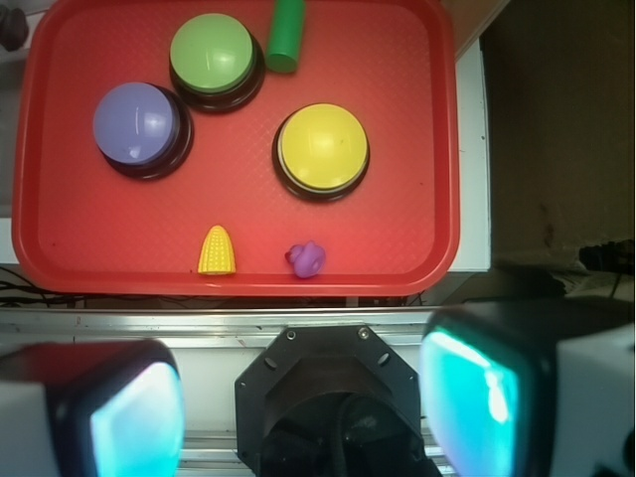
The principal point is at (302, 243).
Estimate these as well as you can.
Report the vector from the camera to the green-domed button as three numbers in cm, with axes x right, y down, z forward. -> -7.5, -15.6, 26.7
Using the camera axes x right, y down, z forward, what are the x, y, z coordinates of the small yellow plastic corn toy in cm? -> -7.2, 0.6, 27.4
Report the vector from the camera to the green cylinder as three numbers in cm, with axes x right, y down, z forward. -> -1.4, -18.2, 28.0
